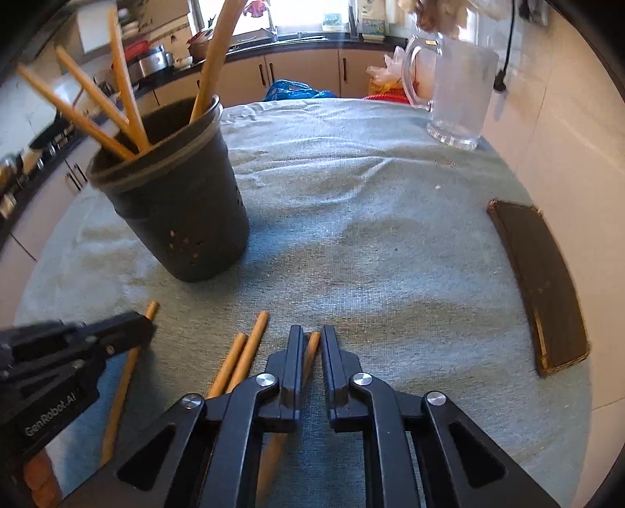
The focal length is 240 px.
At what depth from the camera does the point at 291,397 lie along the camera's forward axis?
0.073 metres

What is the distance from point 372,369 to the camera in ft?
0.384

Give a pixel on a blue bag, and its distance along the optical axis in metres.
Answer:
(297,90), 0.587 metres

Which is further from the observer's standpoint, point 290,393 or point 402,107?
point 402,107

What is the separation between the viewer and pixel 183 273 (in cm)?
14.7

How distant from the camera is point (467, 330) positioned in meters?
0.122

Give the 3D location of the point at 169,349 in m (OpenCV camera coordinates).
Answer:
(-0.088, 0.050, 0.129)

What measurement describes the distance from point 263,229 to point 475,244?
167 mm

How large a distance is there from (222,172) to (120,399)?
0.162 metres

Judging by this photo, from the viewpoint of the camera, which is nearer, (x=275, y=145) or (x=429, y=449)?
(x=429, y=449)

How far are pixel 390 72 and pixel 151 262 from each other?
106.0 cm

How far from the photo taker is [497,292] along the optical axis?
13.2cm

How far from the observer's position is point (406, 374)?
0.371 feet

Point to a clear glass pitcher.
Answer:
[457, 86]

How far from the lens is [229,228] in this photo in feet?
0.462

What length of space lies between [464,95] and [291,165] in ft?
0.768

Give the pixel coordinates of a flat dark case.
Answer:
(543,289)

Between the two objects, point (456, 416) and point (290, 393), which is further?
point (290, 393)

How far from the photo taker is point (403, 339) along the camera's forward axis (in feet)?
0.408

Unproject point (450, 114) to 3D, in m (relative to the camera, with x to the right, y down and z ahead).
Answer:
(0.181, -0.198, 0.217)
